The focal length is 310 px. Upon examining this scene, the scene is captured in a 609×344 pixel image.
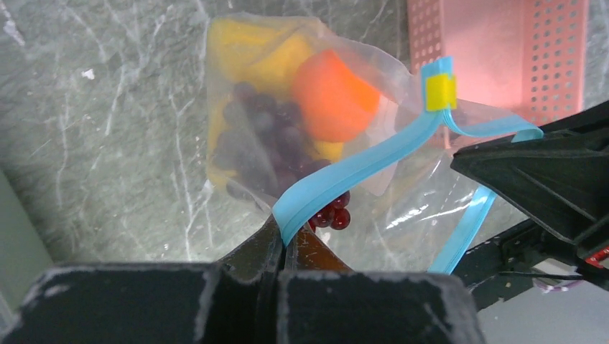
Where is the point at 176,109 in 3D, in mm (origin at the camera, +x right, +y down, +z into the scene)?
(-154, -78, 374)

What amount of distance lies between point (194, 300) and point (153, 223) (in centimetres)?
40.1

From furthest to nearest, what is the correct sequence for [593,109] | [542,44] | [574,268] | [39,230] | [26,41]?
[574,268] > [542,44] > [39,230] > [26,41] > [593,109]

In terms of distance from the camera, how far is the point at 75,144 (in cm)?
35.5

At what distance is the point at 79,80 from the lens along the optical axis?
13.64 inches

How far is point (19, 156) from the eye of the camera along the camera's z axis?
34.5 centimetres

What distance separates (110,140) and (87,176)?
5.0 cm

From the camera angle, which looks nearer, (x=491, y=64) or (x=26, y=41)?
(x=26, y=41)

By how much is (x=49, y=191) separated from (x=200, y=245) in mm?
182

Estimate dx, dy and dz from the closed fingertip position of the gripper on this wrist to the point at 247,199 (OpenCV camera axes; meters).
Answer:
(-0.067, 0.016, 0.256)

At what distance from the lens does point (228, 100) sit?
377 millimetres

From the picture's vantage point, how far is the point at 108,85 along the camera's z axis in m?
0.354

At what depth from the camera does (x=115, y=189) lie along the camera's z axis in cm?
37.2

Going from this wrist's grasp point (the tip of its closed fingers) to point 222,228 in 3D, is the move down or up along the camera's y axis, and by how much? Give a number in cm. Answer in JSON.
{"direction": "down", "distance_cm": 5.4}

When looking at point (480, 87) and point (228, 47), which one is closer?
point (228, 47)

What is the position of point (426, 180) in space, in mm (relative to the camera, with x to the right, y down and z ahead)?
(185, 11, 467)

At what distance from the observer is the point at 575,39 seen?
39.8 centimetres

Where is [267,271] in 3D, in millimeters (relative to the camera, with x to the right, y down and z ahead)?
(-9, 23, 74)

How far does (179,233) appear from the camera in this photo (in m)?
0.398

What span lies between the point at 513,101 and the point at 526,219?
20.4cm

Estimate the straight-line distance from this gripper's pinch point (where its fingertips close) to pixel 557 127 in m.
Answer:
0.155

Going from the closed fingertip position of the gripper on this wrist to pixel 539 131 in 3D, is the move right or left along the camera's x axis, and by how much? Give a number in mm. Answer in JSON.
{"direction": "right", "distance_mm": 140}

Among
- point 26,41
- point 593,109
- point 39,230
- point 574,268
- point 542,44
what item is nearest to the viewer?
point 593,109

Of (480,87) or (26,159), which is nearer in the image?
(26,159)

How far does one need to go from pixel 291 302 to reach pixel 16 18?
1.502 feet

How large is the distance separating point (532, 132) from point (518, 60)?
0.383 metres

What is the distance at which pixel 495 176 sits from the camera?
194 mm
